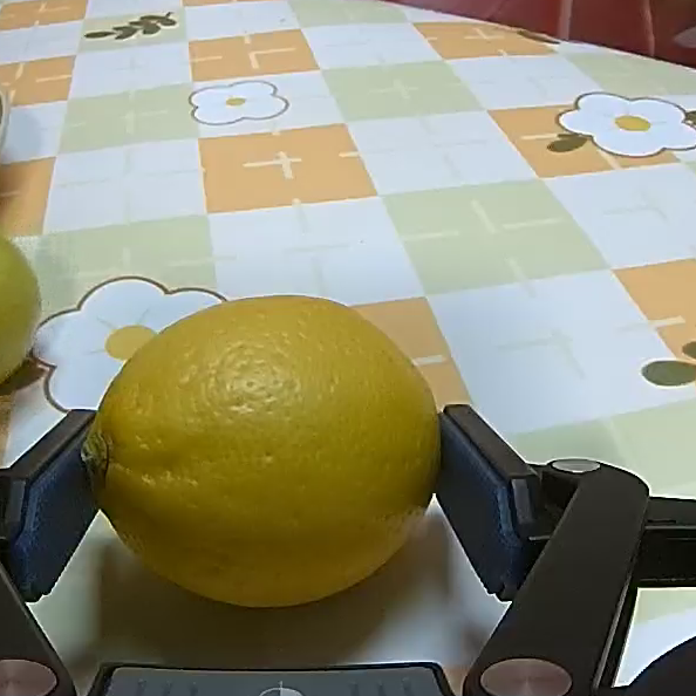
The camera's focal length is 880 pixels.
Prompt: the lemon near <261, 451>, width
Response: ~0.049 m.

